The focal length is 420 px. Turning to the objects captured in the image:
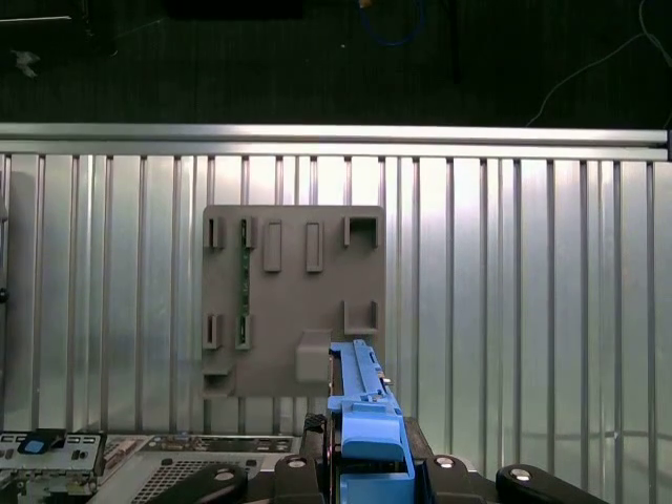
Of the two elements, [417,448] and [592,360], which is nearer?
[417,448]

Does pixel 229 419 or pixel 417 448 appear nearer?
pixel 417 448

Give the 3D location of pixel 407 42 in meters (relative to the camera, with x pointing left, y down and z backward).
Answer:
(-0.226, -0.678, -1.302)

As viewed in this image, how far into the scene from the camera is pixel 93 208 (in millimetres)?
477

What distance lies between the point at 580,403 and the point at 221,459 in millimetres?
407

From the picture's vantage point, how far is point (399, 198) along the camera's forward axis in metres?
0.483

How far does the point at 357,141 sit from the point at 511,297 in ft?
0.842

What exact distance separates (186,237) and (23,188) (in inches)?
7.80

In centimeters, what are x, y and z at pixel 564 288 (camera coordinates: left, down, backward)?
(-26.7, 3.6, -48.3)

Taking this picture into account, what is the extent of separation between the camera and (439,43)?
1303 mm

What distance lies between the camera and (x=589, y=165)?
48.6cm

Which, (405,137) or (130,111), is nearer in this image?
(405,137)

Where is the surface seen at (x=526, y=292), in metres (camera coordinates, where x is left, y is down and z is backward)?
(-0.222, 0.041, -0.482)

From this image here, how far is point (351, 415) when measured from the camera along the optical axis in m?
0.127

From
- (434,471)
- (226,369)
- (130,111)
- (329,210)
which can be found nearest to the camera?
(434,471)

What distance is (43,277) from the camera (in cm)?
47.6

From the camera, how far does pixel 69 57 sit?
1.296 meters

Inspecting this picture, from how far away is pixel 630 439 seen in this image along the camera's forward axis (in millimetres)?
482

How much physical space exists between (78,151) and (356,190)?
1.072 ft

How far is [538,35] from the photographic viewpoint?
4.302ft

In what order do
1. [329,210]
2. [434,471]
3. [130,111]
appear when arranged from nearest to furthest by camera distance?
[434,471]
[329,210]
[130,111]

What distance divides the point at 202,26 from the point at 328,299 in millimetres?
1214

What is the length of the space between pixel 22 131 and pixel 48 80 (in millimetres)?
1066
